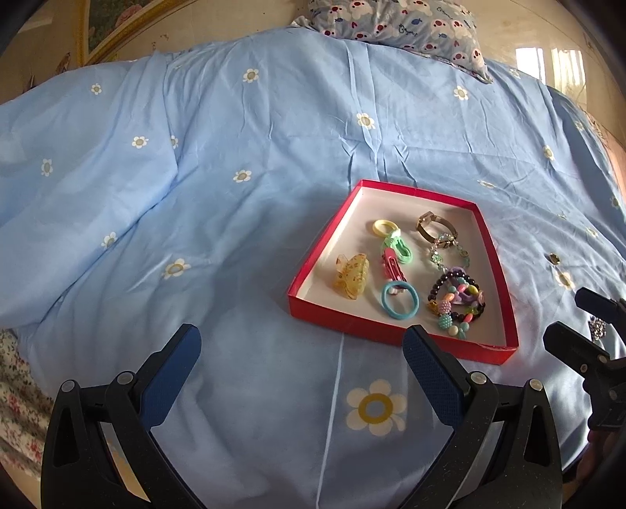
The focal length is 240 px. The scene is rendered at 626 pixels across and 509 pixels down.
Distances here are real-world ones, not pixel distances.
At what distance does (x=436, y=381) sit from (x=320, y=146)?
0.55 m

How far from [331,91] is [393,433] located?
0.63 metres

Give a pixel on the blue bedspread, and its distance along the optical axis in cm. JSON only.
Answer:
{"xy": [254, 165], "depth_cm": 56.2}

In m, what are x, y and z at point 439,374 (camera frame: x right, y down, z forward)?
(0.051, 0.043, 0.071)

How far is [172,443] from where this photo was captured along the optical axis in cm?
13.5

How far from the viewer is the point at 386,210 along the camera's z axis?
358mm

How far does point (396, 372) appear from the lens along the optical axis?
0.17 metres

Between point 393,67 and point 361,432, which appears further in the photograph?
point 393,67

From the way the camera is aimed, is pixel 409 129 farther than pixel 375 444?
Yes

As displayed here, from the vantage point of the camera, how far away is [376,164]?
0.51 metres

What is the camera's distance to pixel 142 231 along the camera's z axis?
437 mm

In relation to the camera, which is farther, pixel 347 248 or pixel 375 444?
pixel 347 248

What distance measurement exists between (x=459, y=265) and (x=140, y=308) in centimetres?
41.4

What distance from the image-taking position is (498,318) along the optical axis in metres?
0.17

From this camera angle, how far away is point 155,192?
0.54 metres

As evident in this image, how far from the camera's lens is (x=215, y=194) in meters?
0.51

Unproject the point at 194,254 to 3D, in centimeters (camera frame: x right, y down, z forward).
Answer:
(-16.8, -0.5, 35.2)

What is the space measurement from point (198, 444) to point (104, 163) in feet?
2.13
